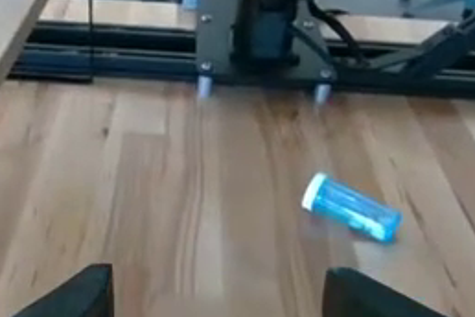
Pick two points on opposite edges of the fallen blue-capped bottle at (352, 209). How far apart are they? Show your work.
Real span: about 6.4 cm
Edges: (307, 187), (396, 231)
Apparent span = sqrt((396 - 307)^2 + (231 - 187)^2) = 99 px
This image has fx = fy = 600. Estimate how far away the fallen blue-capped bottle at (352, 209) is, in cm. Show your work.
Distance = focal length * real span / apparent span = 600 * 6.4 / 99 = 38.8 cm
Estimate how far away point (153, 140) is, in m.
0.479
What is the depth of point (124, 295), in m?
0.352
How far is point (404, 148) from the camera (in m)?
0.489
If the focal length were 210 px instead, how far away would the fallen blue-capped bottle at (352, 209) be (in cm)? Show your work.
Distance = focal length * real span / apparent span = 210 * 6.4 / 99 = 13.6 cm
